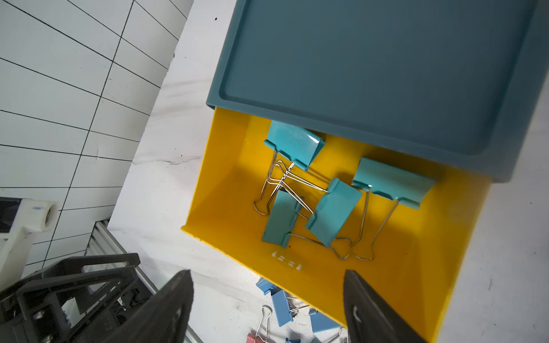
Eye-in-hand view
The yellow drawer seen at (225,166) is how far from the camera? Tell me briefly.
Around 200 mm.
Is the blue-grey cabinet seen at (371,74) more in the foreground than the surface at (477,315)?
Yes.
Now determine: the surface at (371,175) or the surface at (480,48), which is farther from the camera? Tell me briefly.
The surface at (371,175) is further.
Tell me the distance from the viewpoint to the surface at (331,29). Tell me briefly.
Depth: 125 mm.
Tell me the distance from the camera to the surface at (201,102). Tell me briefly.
I'd say 454 mm.
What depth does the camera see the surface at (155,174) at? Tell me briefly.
The depth is 490 mm.
